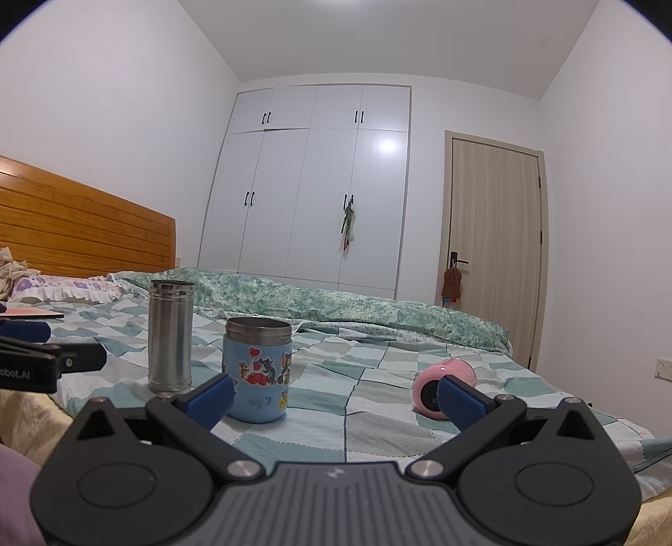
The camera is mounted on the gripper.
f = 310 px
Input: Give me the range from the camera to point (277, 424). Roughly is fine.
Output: Maybe 0.3 m.
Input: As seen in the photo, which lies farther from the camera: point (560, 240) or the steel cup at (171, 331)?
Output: Point (560, 240), it's more distant.
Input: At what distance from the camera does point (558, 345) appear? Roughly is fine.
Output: Roughly 1.9 m from the viewpoint.
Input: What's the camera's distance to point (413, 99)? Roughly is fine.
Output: It's 2.3 m away.
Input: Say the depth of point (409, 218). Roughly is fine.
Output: That's 2.3 m.
